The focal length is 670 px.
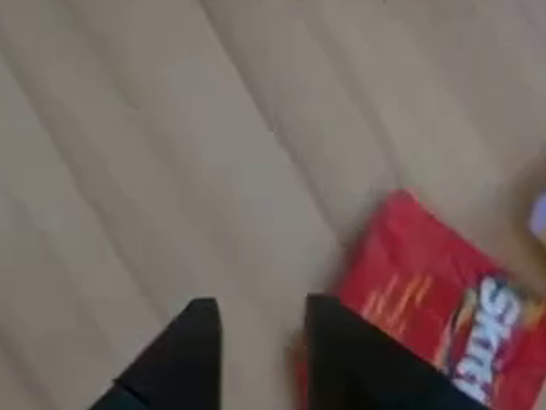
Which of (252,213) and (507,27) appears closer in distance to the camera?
(252,213)

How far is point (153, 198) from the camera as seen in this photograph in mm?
180

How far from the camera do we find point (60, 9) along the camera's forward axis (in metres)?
0.175

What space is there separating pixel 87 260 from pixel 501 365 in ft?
0.414

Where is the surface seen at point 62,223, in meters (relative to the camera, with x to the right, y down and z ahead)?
(-0.055, 0.005, 0.171)

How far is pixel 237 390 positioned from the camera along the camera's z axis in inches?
7.25

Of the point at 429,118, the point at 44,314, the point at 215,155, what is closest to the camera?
the point at 44,314

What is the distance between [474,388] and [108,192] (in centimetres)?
12.1

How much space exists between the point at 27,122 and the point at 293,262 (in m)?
0.083

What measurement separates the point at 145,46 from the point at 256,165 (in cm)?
4.5

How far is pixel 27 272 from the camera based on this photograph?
0.167 meters

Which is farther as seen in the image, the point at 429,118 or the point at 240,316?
the point at 429,118

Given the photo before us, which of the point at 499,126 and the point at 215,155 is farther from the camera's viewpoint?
the point at 499,126

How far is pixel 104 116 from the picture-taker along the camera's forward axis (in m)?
0.177

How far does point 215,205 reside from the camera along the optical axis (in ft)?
0.611

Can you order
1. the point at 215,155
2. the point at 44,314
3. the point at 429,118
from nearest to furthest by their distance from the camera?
1. the point at 44,314
2. the point at 215,155
3. the point at 429,118

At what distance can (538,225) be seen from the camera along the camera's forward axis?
21.5cm

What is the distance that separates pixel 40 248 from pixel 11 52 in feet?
0.171

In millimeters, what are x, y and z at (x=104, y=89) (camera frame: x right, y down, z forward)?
(-46, -31, 178)

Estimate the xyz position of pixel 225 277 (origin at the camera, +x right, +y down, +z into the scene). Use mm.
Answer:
(-14, 20, 186)

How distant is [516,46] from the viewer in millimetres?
227

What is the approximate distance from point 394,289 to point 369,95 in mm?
58

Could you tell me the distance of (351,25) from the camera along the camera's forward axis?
0.676 ft
